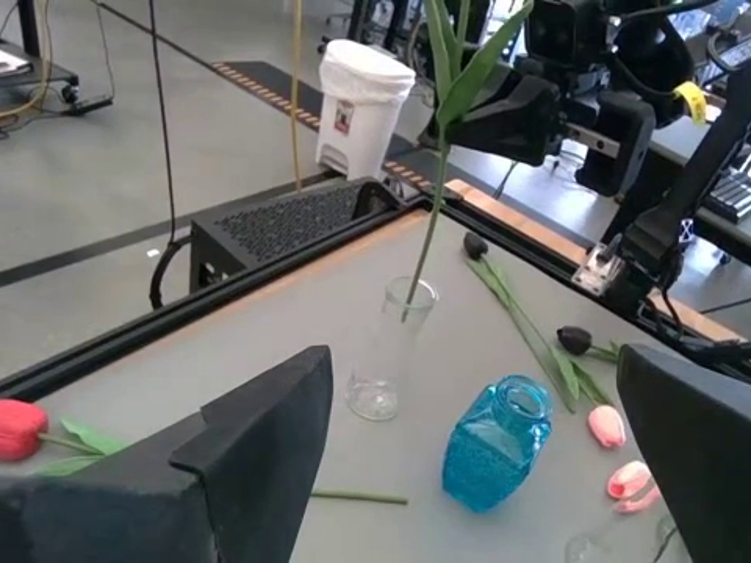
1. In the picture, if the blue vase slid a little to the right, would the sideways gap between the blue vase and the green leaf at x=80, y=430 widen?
yes
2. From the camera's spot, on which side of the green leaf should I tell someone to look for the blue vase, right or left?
right
